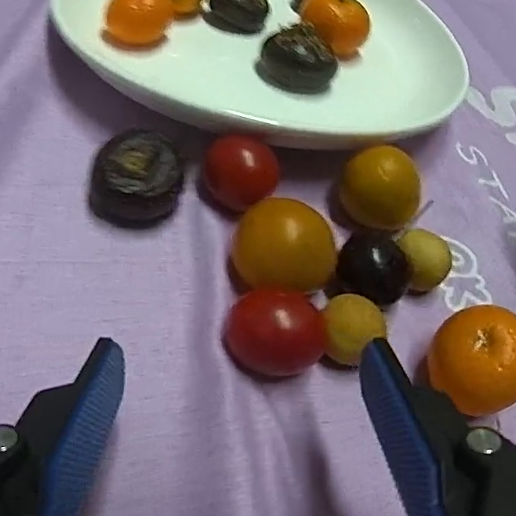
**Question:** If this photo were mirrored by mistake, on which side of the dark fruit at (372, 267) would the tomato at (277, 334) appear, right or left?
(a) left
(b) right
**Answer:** b

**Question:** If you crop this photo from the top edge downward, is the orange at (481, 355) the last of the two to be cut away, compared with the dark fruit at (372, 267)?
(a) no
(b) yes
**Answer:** b

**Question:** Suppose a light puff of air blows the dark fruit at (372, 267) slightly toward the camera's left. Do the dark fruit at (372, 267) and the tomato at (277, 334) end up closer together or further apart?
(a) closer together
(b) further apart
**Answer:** a

